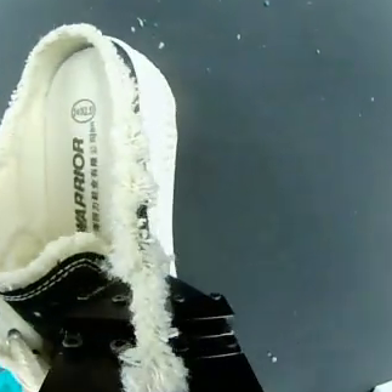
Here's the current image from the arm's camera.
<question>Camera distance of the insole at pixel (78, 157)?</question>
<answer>Around 10.5 centimetres.</answer>
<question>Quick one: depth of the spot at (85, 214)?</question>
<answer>Around 10.7 centimetres.</answer>
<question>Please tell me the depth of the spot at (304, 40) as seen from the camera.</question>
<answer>Around 13.1 centimetres.</answer>
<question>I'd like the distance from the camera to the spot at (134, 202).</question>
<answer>Around 9.4 centimetres.</answer>
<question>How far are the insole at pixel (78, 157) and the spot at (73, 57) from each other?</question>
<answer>Around 5.0 centimetres.</answer>
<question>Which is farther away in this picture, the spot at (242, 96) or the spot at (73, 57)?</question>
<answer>The spot at (242, 96).</answer>
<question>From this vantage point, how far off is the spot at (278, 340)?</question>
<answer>Around 15.0 centimetres.</answer>
